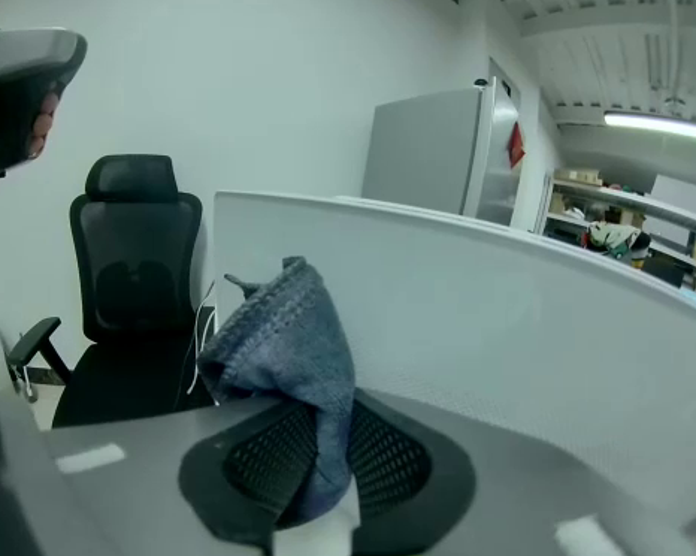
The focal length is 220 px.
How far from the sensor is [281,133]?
84.8 centimetres

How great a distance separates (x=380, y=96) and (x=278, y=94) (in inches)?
20.79

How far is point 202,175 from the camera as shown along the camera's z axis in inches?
30.03

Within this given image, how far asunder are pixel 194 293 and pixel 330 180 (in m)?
0.836

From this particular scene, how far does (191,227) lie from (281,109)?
620mm

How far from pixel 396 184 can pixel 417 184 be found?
0.101m

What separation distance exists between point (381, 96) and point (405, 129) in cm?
39.7

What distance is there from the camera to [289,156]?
0.900 m

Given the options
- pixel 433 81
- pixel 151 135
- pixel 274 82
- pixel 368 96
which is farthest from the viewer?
pixel 433 81

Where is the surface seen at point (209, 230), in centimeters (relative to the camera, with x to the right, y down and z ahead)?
(-58.9, -20.1, 85.6)

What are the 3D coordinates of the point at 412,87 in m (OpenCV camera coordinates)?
(0.379, -1.078, 1.031)

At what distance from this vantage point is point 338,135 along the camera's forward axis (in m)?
0.963

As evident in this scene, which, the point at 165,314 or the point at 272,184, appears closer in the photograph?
the point at 165,314

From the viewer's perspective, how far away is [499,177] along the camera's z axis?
0.677 m

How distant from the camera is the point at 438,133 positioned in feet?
2.272

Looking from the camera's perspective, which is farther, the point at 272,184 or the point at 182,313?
the point at 272,184

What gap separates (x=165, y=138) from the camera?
636mm

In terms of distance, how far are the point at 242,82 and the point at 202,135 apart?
0.276 meters

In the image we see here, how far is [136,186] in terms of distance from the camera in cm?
58.8

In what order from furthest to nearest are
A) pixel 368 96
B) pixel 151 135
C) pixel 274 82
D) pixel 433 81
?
pixel 433 81 > pixel 368 96 > pixel 274 82 > pixel 151 135

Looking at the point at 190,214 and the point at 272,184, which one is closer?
the point at 190,214

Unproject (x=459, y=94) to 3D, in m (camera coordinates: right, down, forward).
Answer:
(0.387, -0.624, 0.603)

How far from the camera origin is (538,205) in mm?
2227
